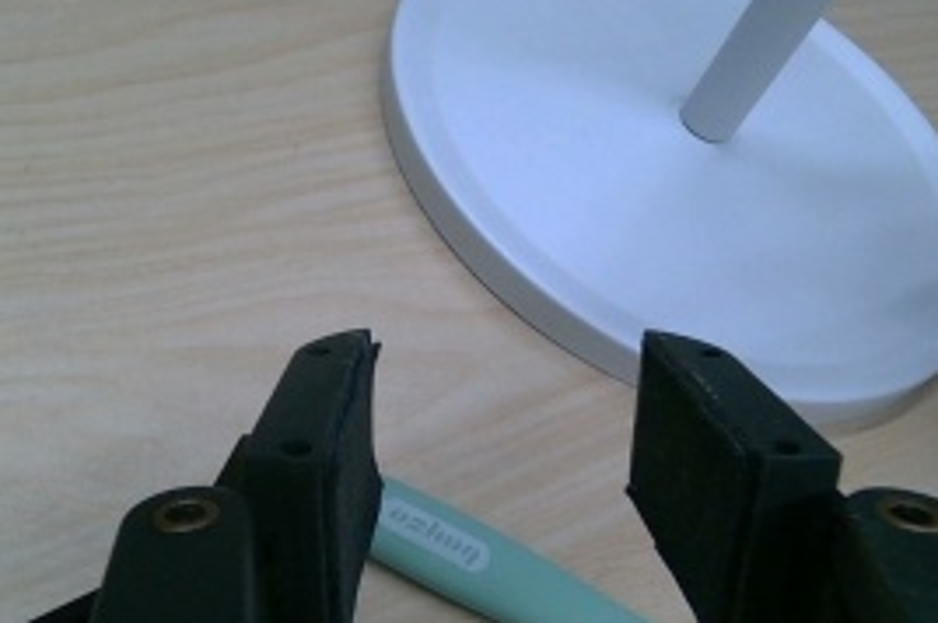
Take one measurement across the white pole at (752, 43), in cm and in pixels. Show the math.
Actual span: about 1.7 cm
Opposite edges: (733, 30), (782, 63)
Span in the image = sqrt((782 - 733)^2 + (63 - 30)^2) = 59 px
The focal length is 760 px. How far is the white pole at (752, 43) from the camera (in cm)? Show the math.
Depth = focal length * actual span / span in the image = 760 * 1.7 / 59 = 21.9 cm
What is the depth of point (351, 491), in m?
0.09
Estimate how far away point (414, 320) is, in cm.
18.8
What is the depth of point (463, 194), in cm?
19.9
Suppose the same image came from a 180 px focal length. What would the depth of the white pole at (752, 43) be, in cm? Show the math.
Depth = focal length * actual span / span in the image = 180 * 1.7 / 59 = 5.2 cm
